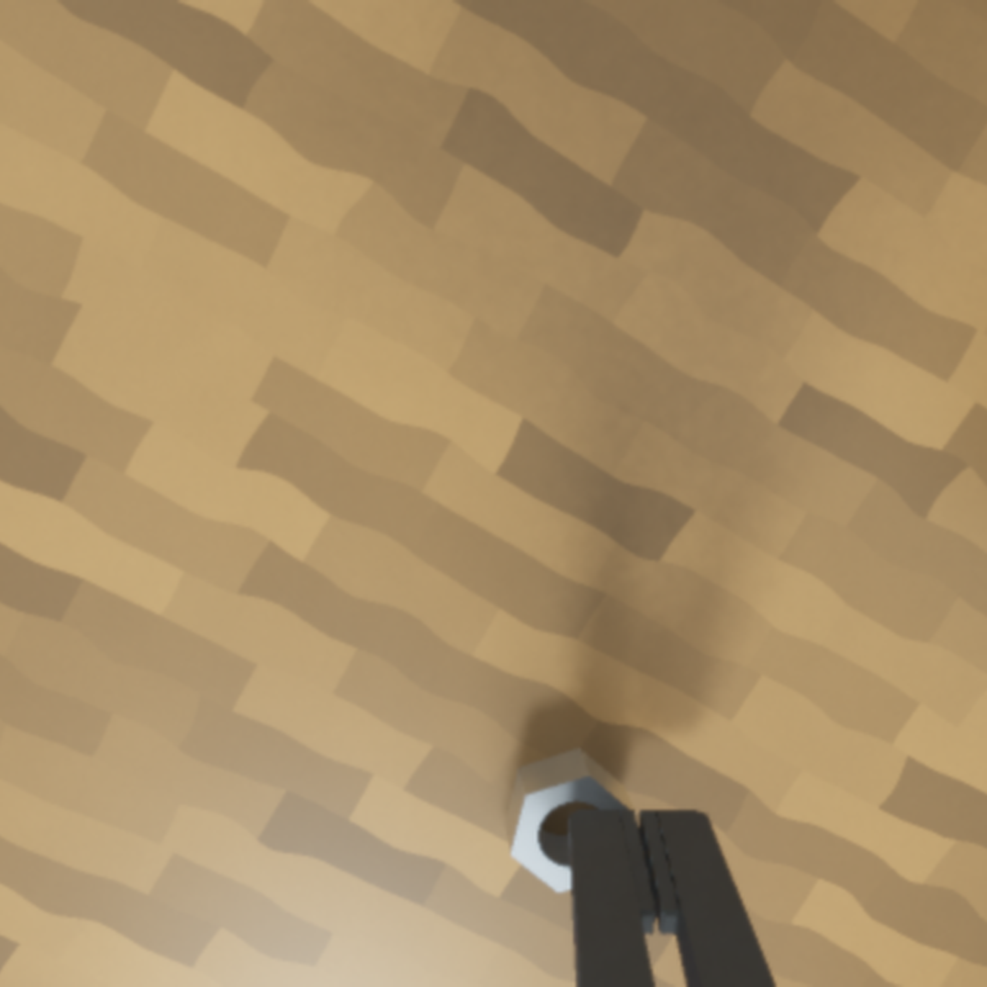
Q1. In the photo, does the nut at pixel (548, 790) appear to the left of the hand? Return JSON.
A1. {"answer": true}

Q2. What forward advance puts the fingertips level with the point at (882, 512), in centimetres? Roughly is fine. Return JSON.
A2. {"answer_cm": 2}

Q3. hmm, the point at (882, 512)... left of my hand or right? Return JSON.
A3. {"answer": "right"}

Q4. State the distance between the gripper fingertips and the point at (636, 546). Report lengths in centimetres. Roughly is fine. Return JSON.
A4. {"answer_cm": 4}

